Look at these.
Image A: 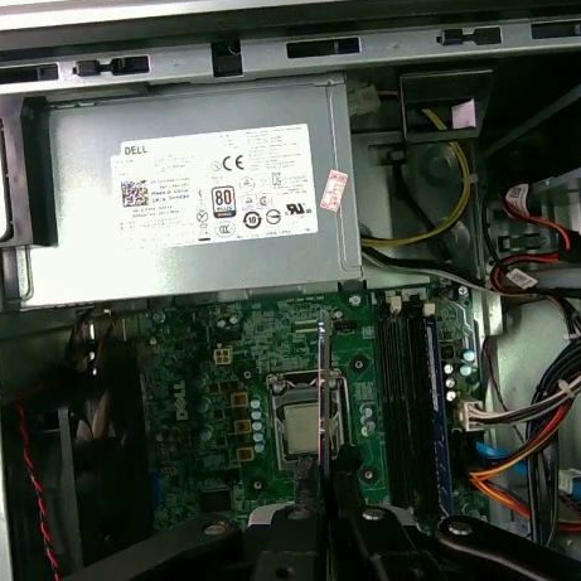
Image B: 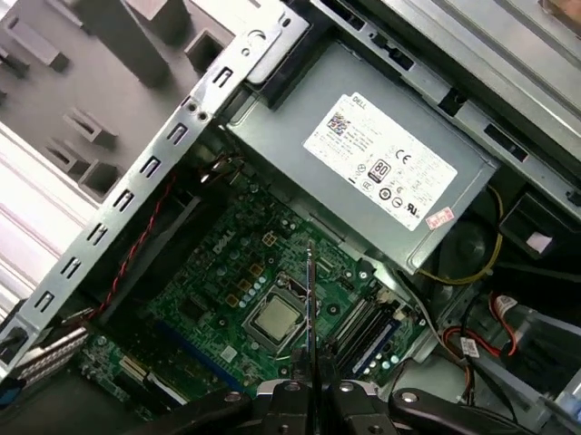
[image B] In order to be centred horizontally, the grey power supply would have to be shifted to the left.
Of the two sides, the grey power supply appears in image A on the left.
